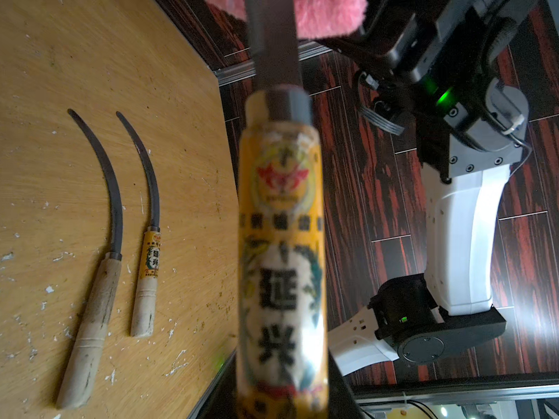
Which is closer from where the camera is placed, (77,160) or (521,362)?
(77,160)

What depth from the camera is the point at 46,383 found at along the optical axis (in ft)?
0.65

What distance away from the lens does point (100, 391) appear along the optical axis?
23.9 centimetres

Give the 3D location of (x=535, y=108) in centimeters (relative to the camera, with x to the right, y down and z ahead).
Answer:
(68.0, -25.3, 63.1)

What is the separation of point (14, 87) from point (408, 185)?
77.3 centimetres

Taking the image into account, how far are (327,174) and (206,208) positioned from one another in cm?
38.0

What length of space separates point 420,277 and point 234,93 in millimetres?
704

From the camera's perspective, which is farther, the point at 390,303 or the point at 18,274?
the point at 390,303

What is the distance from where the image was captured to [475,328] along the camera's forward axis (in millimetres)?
275

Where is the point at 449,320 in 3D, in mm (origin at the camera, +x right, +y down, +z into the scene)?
(205, 125, 283)

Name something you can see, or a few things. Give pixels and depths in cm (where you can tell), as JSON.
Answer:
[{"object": "pink rag", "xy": [326, 14]}, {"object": "held sickle", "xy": [281, 254]}, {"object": "plain-handled sickle", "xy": [95, 316], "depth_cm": 23.0}]

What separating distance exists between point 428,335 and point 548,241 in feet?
2.05

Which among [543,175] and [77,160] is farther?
[543,175]

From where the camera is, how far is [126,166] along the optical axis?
0.33 m

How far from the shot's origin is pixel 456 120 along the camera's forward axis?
0.633 feet

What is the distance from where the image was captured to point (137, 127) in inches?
14.26

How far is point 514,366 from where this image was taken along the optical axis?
63.0 cm

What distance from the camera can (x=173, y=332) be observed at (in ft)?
1.17
